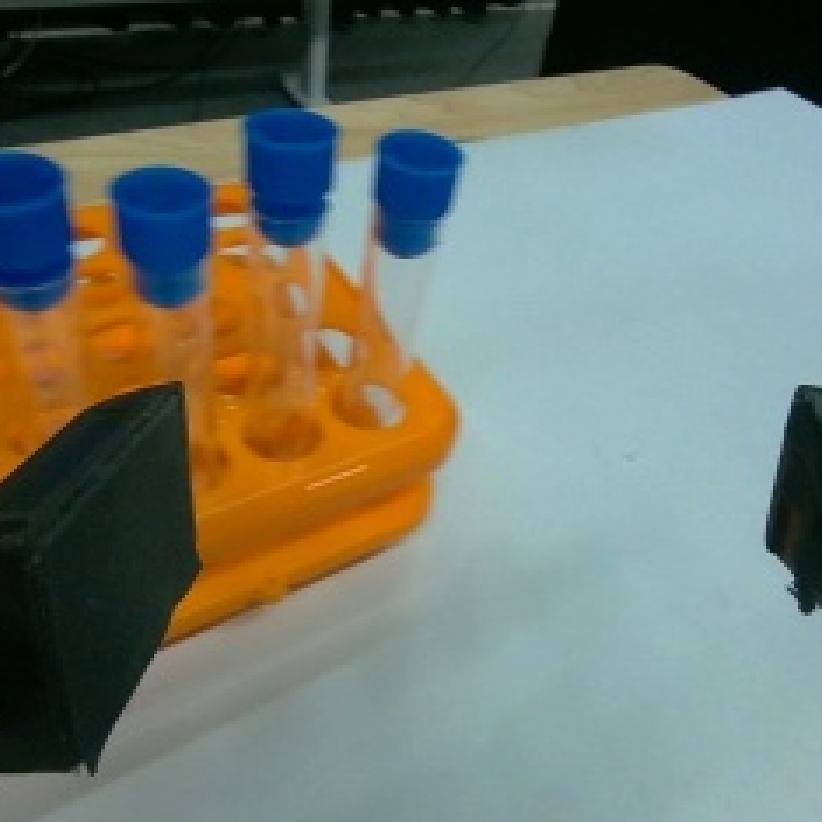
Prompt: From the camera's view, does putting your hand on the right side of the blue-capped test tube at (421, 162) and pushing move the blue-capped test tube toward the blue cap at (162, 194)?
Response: yes

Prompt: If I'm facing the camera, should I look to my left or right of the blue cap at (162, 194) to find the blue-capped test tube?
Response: left

